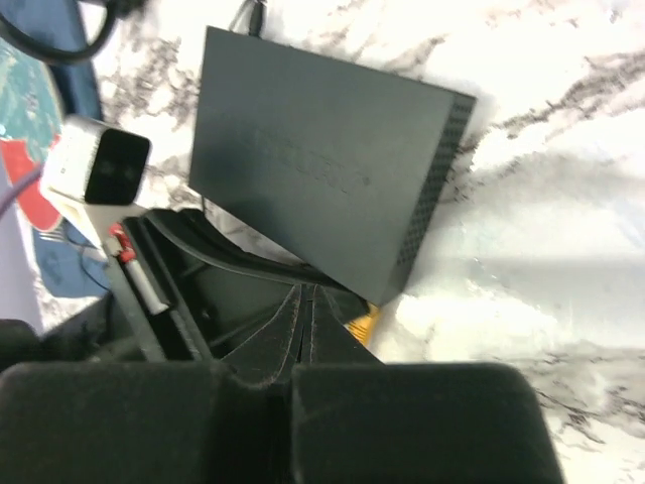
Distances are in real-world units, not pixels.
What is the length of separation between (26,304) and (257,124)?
0.645m

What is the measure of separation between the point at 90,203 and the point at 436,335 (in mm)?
192

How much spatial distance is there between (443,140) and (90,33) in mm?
371

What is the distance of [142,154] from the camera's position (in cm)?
22.8

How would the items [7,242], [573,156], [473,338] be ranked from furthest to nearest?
[7,242] > [473,338] > [573,156]

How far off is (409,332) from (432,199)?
0.239 feet

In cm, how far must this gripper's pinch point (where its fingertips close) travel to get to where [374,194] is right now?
5.7

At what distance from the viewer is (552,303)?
162mm

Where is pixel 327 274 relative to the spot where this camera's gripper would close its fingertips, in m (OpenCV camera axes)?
(0.007, -0.003, 0.060)

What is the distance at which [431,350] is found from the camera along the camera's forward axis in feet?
0.660

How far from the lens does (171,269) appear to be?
0.654 feet

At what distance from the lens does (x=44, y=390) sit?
3.3cm

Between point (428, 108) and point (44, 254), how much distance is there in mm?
564

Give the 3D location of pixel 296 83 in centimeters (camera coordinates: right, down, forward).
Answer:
(-1.4, -7.8, 19.1)

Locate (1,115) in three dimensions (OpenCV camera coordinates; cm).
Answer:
(-41.0, -16.3, 49.5)

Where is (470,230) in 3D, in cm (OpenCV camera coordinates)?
(6.5, -0.6, 17.8)

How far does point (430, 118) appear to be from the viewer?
0.154 meters

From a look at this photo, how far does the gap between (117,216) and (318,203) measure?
11.5 cm

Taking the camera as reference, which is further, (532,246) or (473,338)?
(473,338)

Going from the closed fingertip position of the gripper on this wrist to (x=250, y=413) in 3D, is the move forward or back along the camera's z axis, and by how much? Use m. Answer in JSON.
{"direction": "back", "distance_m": 0.102}

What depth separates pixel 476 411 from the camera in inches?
1.23

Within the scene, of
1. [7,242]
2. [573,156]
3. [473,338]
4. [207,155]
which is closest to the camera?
[573,156]

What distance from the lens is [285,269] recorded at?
0.211 meters

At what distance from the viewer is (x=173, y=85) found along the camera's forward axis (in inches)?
11.66

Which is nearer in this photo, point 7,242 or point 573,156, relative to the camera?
point 573,156

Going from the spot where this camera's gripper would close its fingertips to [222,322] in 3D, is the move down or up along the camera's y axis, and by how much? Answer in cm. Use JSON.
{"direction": "down", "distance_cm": 2.1}
